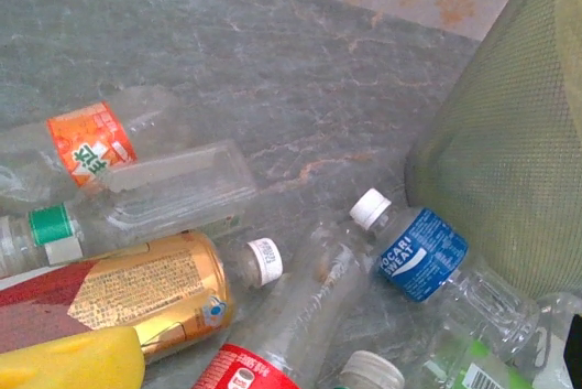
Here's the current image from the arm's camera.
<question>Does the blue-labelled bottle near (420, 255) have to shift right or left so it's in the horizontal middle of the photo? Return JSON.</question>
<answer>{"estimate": "left"}</answer>
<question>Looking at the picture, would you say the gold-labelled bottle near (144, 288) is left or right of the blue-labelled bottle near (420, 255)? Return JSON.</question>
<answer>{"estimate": "left"}</answer>
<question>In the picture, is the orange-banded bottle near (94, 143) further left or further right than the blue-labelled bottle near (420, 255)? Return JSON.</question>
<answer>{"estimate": "left"}</answer>
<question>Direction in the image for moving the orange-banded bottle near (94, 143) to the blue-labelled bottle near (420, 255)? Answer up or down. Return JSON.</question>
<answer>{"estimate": "down"}</answer>
